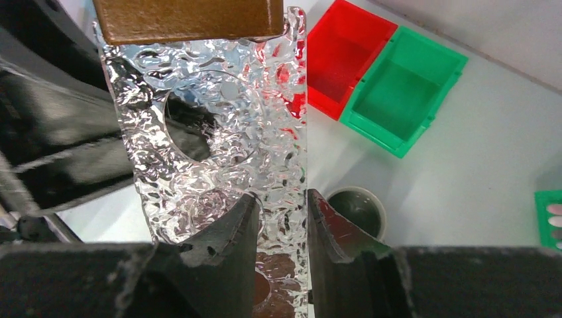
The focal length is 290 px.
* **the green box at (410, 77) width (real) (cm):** 11.9
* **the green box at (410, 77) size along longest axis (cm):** 18.1
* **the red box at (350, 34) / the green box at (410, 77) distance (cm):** 13.8
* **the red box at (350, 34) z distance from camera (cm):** 53.6
